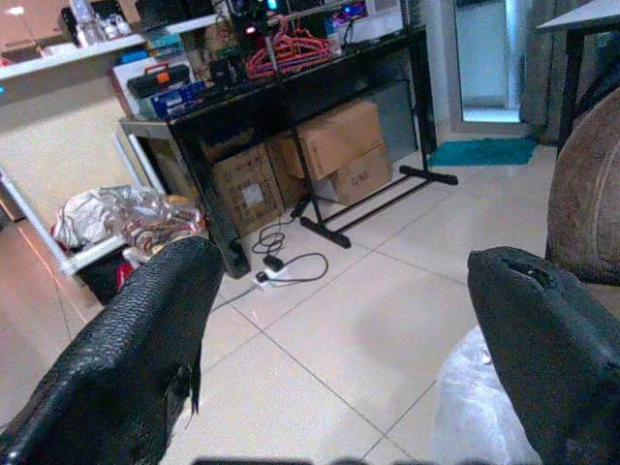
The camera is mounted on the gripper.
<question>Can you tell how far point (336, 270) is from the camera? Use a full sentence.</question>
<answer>The depth of point (336, 270) is 1.49 m.</answer>
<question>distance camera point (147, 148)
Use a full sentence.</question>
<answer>The depth of point (147, 148) is 1.68 m.</answer>
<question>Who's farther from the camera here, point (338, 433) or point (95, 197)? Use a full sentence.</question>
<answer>In terms of distance to the camera, between point (338, 433) and point (95, 197) the larger belongs to point (95, 197).</answer>
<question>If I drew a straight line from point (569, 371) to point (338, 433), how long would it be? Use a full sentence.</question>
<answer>Measured point to point, point (569, 371) and point (338, 433) are 1.00 m apart.</answer>
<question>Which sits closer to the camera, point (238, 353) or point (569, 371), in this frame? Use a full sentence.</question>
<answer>In the comparison between point (238, 353) and point (569, 371), the closer to the camera is point (569, 371).</answer>
